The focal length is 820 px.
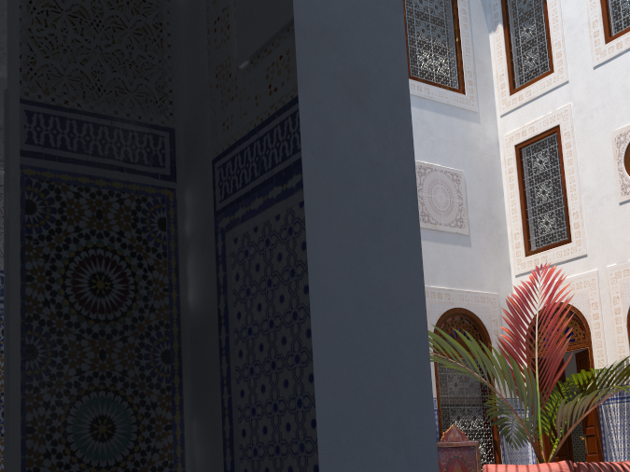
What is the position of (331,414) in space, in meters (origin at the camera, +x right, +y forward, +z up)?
(0.02, 0.76, -0.17)

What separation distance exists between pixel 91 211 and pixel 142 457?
40 centimetres

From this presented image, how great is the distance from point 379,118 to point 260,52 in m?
0.39

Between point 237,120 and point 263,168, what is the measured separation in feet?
0.40

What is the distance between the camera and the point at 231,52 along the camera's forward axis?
4.29ft

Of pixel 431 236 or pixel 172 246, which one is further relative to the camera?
pixel 431 236

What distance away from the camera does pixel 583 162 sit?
647cm

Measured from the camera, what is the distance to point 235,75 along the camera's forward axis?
1.29 m

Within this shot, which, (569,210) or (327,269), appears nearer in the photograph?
(327,269)

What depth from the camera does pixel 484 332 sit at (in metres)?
6.57

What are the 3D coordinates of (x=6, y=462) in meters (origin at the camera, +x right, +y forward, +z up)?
(-0.44, 1.13, -0.32)

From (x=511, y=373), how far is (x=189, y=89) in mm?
4230

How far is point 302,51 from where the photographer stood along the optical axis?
2.82 ft

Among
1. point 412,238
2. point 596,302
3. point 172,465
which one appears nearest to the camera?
point 412,238

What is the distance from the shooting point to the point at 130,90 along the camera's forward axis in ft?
4.71

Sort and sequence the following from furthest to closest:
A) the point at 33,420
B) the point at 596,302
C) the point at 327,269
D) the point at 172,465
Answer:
the point at 596,302 > the point at 172,465 > the point at 33,420 > the point at 327,269

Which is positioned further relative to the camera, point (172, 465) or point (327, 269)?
point (172, 465)

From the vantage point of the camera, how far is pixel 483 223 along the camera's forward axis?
689cm

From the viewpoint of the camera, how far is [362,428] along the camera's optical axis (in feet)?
2.55

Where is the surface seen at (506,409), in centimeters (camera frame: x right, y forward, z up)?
(141, 591, -127)

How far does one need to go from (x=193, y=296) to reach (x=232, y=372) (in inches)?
8.3

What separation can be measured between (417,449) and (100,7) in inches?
39.0

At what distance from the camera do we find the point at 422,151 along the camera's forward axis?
6.69m
